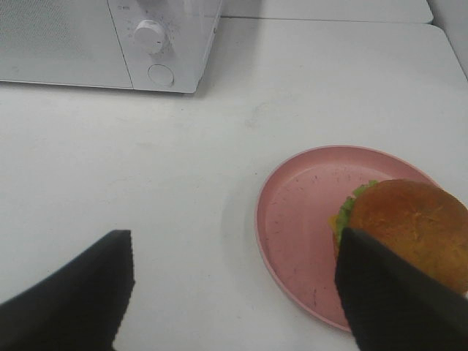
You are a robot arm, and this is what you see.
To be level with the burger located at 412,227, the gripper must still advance 14 cm.
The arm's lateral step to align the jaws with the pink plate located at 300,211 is 8 cm right.
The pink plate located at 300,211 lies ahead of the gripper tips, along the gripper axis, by 26 cm.
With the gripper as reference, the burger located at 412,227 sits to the right.
